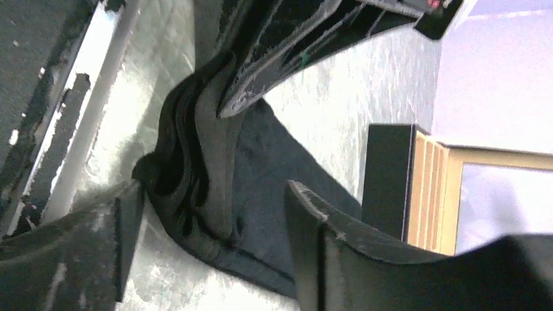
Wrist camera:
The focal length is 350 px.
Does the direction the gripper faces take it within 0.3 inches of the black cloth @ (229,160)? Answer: no
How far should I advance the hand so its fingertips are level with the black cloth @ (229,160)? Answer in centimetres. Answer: The black cloth @ (229,160) is 3.1 centimetres ahead.
